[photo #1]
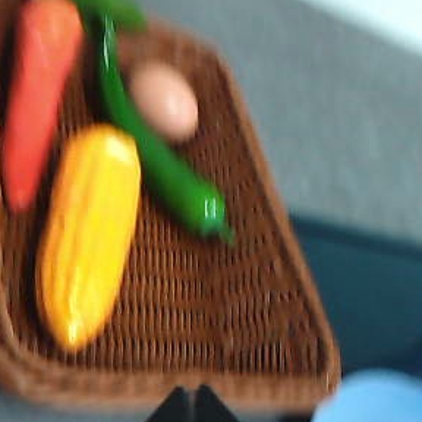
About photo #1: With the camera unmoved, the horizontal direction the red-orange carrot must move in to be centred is right.
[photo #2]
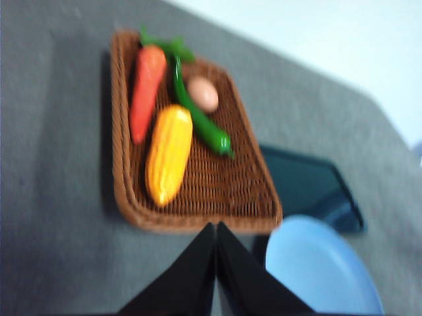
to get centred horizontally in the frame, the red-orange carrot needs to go right.
